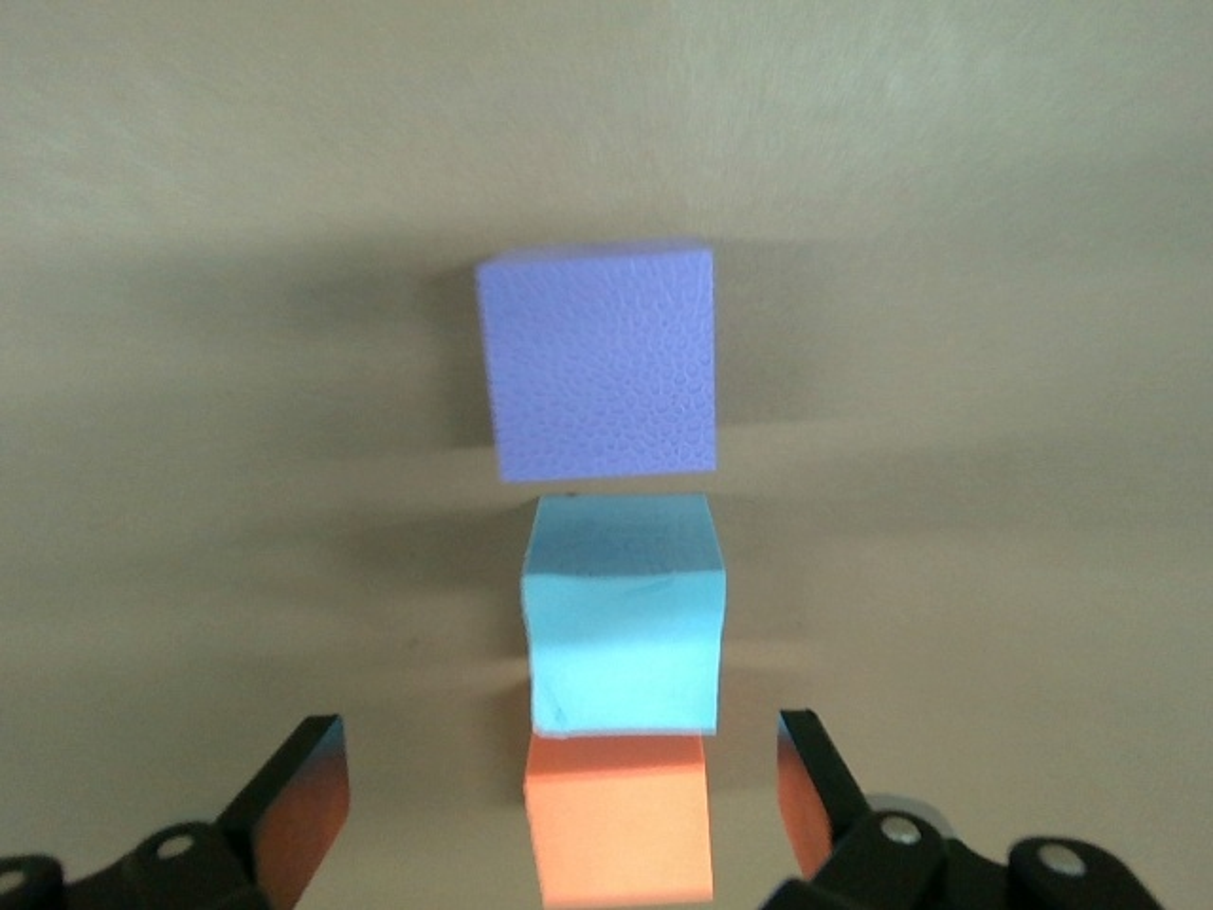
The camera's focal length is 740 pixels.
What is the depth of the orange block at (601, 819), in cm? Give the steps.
Real span: about 6.2 cm
Edge pixels: (529, 823), (708, 815)
Apparent span = sqrt((708 - 529)^2 + (823 - 815)^2) = 179 px
Distance = focal length * real span / apparent span = 740 * 6.2 / 179 = 25.6 cm
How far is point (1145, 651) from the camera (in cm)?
29.1
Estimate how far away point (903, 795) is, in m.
0.319
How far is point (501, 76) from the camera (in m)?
0.218
